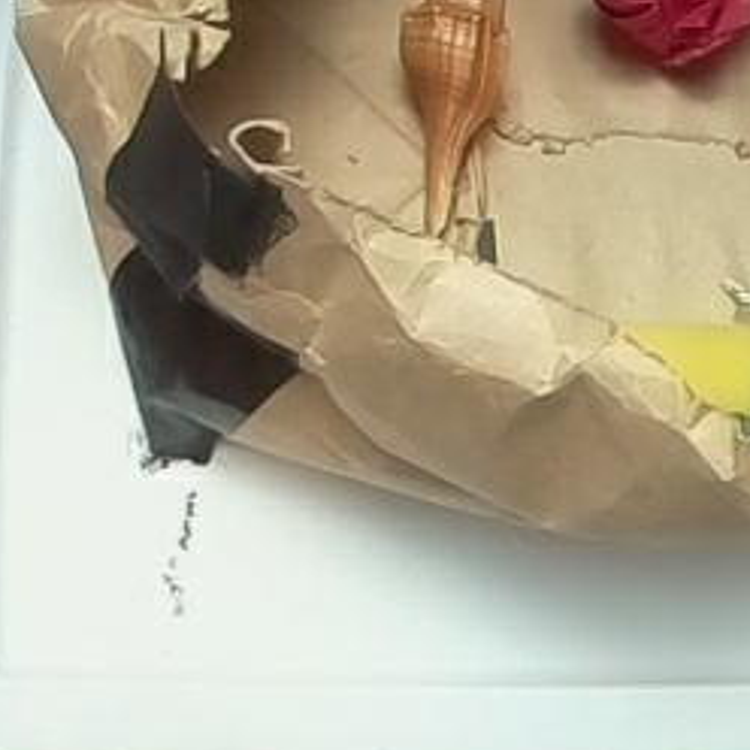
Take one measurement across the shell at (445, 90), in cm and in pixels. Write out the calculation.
Real size ≈ 2.6 cm
Edges: (410, 94), (500, 85)
Apparent size = √((500 − 410)² + (94 − 85)²) = 90 px
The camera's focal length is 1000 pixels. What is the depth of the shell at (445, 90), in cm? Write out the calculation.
Depth = focal length × real size / apparent size = 1000 × 2.6 / 90 = 28.9 cm
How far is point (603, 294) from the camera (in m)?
0.302
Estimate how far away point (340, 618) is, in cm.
29.5
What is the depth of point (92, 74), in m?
0.206
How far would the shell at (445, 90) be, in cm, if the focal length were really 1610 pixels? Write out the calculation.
Depth = focal length × real size / apparent size = 1610 × 2.6 / 90 = 46.5 cm
